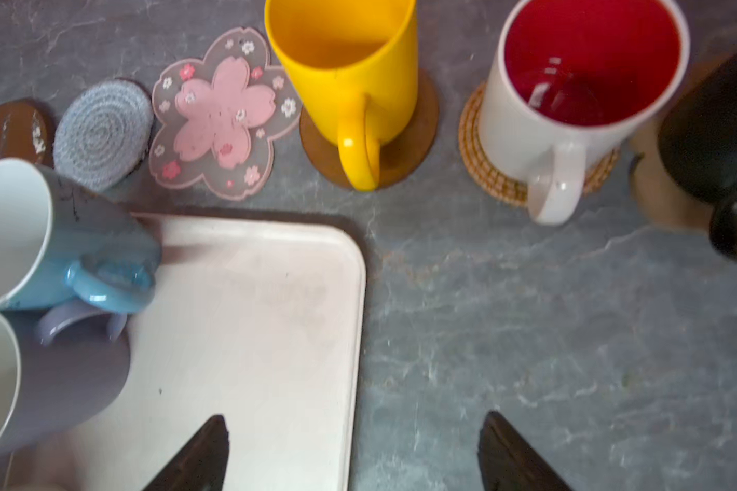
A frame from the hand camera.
Operator: Image-frame direction for moving the wicker coaster at (472, 151) into line with the gripper: left or right? Format: JSON
Robot: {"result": "left"}
Operator: Is the brown disc coaster at (423, 120) to the left of the tool center point of the end effector? Format: JSON
Robot: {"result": false}
Operator: would the gripper's fingertips end up beyond the wicker coaster at (472, 151) after going 40 centimeters forward? Format: JSON
Robot: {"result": true}
